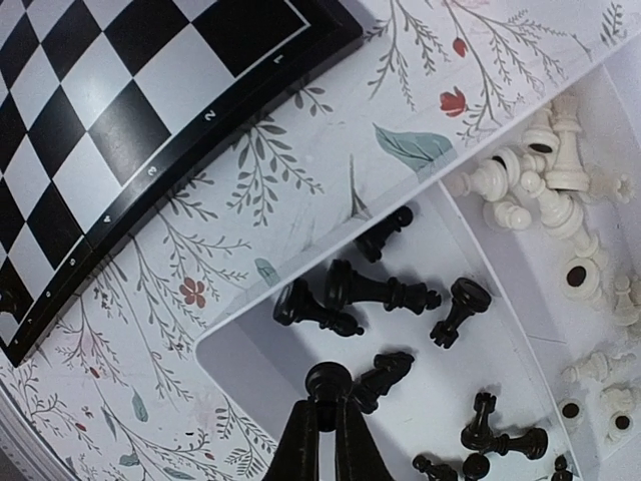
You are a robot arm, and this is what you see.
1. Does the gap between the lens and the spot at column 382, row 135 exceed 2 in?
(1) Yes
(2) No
1
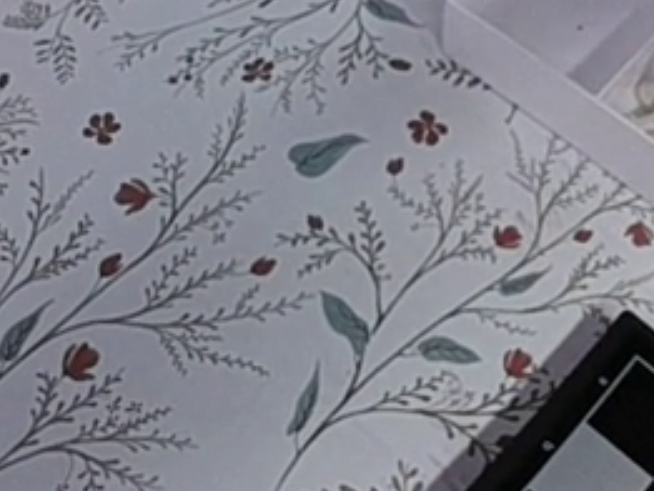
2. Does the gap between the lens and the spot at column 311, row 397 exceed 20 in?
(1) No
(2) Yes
1
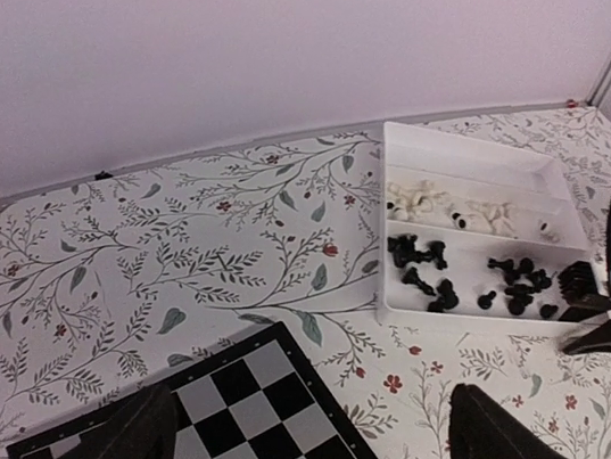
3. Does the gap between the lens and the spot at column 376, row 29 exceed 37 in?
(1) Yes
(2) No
2
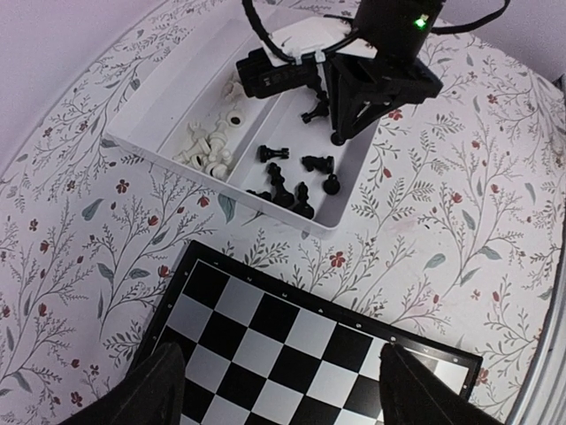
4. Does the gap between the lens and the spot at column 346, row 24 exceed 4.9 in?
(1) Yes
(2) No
1
